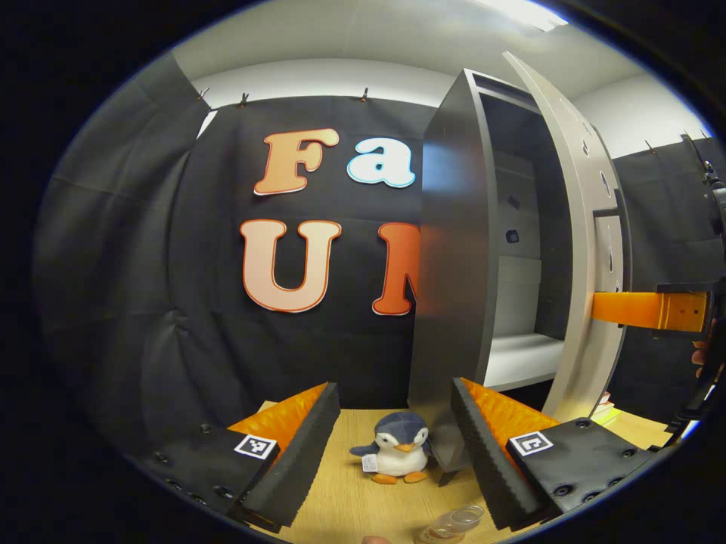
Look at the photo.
distance from camera to the plush penguin seen at (x=396, y=455) = 33.8cm
the grey cabinet seen at (x=454, y=264) camera range = 37.2cm
the plush penguin seen at (x=396, y=455) → the spot at pixel (x=437, y=277) length = 41.6cm
